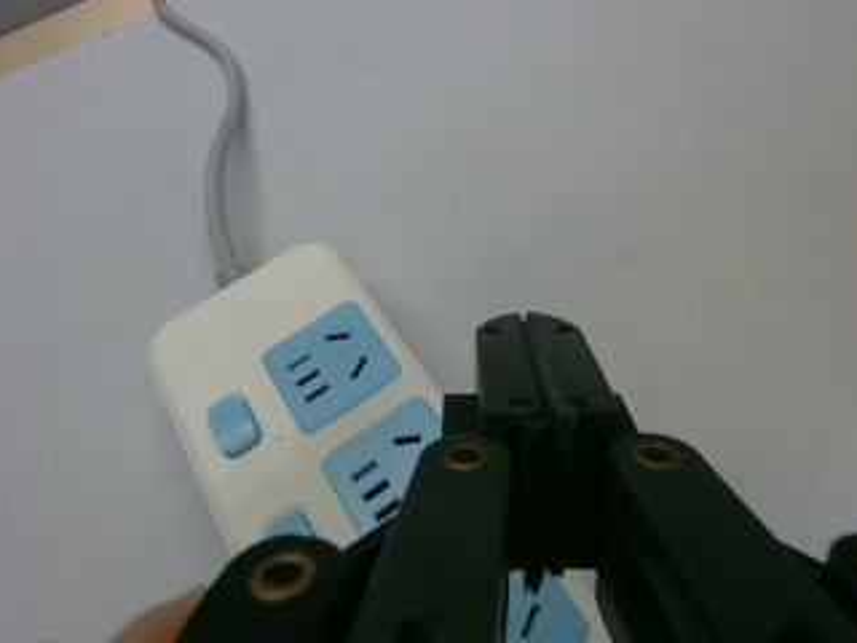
1. Relative to the blue switch button at pixel (x=234, y=421), is the camera's pointing error a rightward one?
A: no B: yes
B: yes
2. Would tapping the blue switch button at pixel (x=234, y=421) from the right move it closer to the middle of the image?
A: yes B: no
B: no
